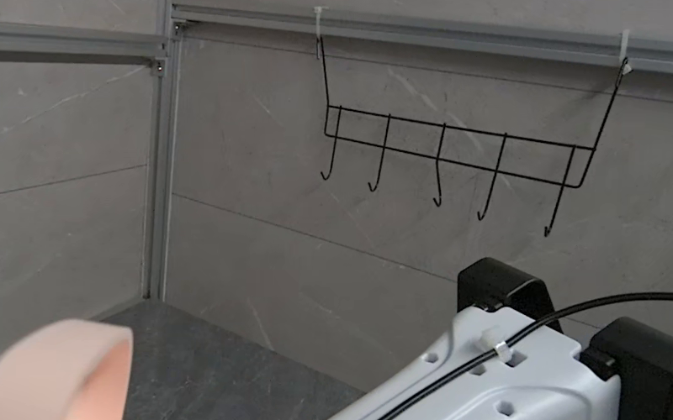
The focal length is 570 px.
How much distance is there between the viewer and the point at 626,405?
0.243m

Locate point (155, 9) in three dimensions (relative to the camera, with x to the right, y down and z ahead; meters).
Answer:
(-0.300, -0.302, 0.919)

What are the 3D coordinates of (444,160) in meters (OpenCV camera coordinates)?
(0.134, -0.057, 0.815)

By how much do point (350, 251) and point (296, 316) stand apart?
15.1 cm

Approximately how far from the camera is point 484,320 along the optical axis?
259 millimetres

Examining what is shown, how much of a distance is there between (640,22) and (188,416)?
2.202 ft

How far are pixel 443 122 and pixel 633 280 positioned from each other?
0.288 meters

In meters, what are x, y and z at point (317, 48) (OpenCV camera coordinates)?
(-0.037, -0.214, 0.863)

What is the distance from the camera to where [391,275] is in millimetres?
873

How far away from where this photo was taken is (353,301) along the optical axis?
906 millimetres

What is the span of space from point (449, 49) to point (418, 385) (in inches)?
24.52

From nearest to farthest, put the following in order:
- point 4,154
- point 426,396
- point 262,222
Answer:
point 426,396, point 4,154, point 262,222

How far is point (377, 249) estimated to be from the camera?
87.6 centimetres

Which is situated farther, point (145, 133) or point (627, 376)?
point (145, 133)

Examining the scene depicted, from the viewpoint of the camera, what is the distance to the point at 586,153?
750mm

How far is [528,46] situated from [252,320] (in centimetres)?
56.6

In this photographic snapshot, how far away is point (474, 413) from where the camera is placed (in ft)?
0.715

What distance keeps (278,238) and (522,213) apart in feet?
1.194

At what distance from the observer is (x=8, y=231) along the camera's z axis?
72.8 cm

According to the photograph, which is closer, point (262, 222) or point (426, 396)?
point (426, 396)

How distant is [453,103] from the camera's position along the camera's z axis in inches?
31.50

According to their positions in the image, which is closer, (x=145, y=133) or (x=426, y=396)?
(x=426, y=396)

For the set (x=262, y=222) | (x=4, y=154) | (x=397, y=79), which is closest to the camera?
(x=4, y=154)
